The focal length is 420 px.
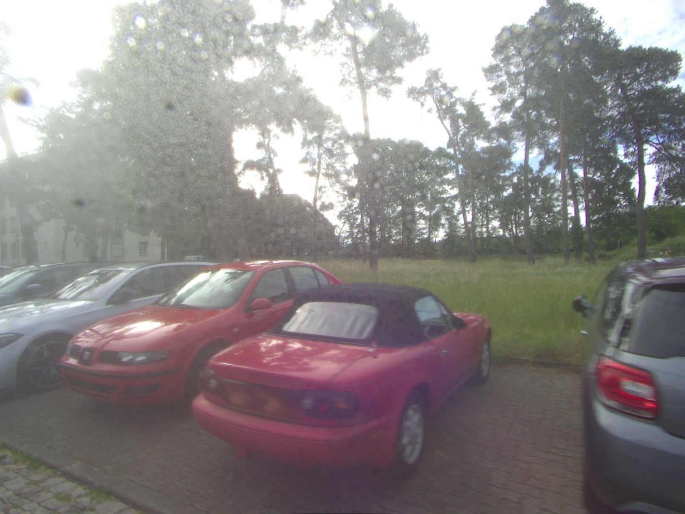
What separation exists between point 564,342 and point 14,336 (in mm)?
6809

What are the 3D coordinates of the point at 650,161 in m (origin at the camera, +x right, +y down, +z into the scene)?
(29.17, -8.69, 40.38)

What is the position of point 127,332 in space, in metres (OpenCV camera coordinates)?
(-2.17, 0.73, 4.21)

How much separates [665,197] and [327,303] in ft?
150

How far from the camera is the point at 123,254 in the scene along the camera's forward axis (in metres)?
62.1

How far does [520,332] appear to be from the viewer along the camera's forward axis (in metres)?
6.58

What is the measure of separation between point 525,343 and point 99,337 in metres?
5.28

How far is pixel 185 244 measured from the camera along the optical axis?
27.5 m

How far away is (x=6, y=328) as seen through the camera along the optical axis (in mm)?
4753

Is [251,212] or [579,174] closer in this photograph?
[251,212]

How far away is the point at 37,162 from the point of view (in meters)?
31.0

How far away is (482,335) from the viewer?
4547 millimetres

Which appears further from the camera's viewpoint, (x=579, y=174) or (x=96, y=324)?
(x=579, y=174)

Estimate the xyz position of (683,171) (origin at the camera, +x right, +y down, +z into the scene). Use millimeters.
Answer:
(29939, -7212, 37425)

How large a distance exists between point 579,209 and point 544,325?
1708 inches

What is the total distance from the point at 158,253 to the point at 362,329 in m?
69.5

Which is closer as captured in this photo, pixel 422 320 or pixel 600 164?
pixel 422 320

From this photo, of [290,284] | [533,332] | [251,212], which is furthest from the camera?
[251,212]

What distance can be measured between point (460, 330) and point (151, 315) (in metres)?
3.27

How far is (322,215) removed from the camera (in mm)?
57386

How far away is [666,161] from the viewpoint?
38668 millimetres

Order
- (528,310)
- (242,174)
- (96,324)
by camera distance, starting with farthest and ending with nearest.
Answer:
(242,174) → (528,310) → (96,324)

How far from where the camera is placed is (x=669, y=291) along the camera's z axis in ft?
7.45
